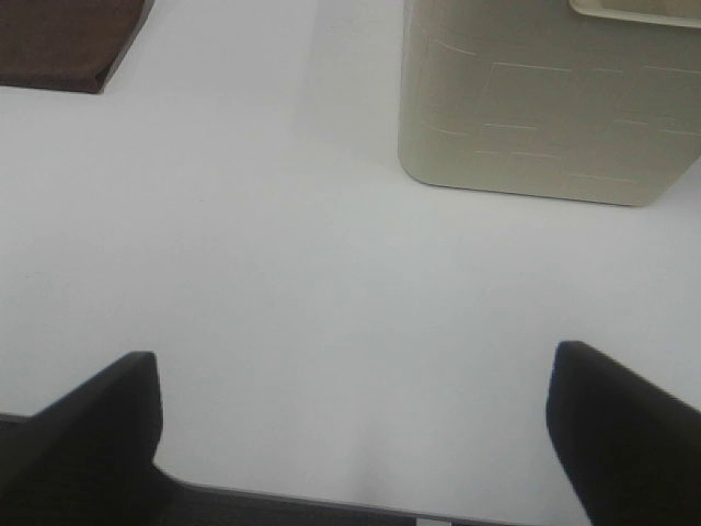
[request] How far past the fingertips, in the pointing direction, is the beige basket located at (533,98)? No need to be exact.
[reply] 24cm more.
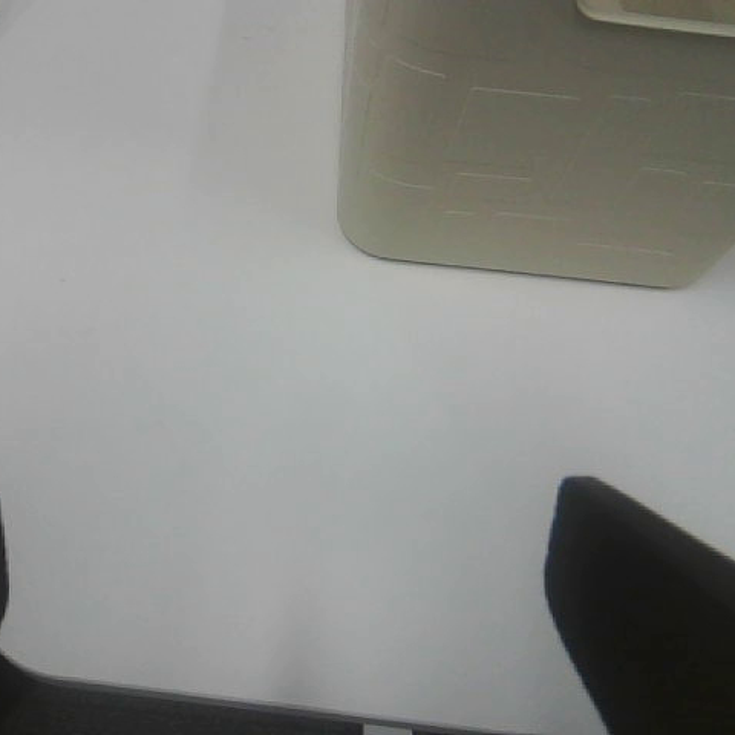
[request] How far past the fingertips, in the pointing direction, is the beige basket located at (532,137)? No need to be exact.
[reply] 24cm more.
